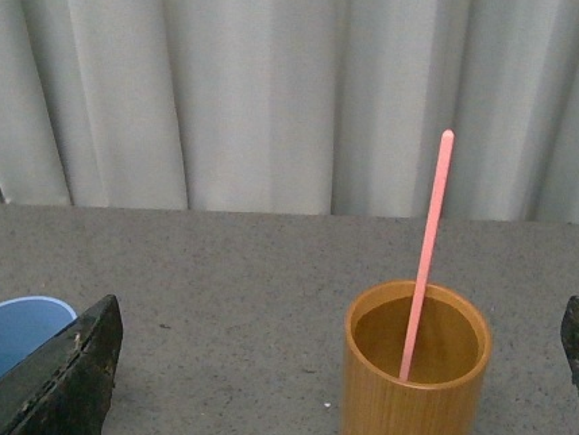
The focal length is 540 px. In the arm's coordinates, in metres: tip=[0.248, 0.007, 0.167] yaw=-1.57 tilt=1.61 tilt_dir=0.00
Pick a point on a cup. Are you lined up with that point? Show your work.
Cup: pixel (404, 431)
Going straight down, the gripper lands: below the picture
Offset right in the picture ~ 0.050 m
Offset up in the picture ~ 0.117 m
Picture right, in the arm's axes = (cos(yaw), sin(yaw)) = (cos(-1.57), sin(-1.57)) = (0.001, -1.000)
Picture up, in the arm's axes = (-sin(yaw), cos(yaw)) = (1.000, 0.001)
Move = offset right * picture right + offset up * picture up = 0.050 * (0.001, -1.000) + 0.117 * (1.000, 0.001) = (0.117, -0.050) m
Target = tip + move = (0.248, 0.007) + (0.117, -0.050) = (0.365, -0.043) m
Distance to move = sqrt(0.117**2 + (-0.050)**2) = 0.127 m
Lined up (within 0.02 m)? 0.127 >= 0.02, so no
